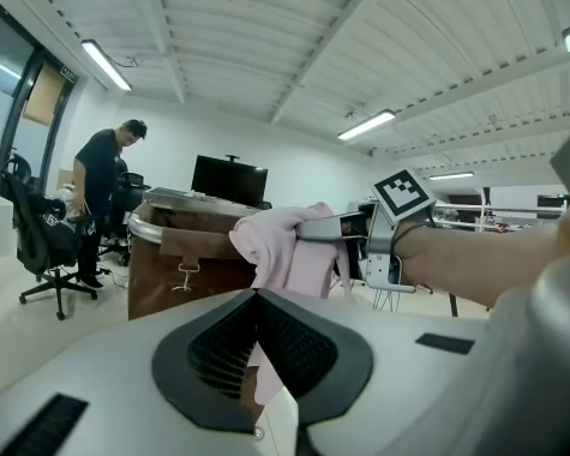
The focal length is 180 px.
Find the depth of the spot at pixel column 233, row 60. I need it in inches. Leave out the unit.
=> 69
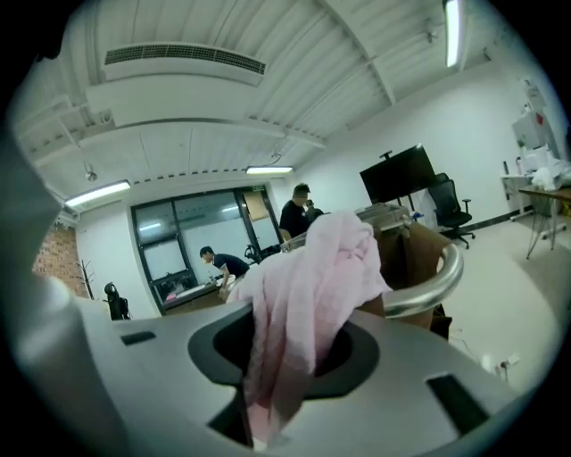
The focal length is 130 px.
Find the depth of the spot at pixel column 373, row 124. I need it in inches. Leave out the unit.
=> 85
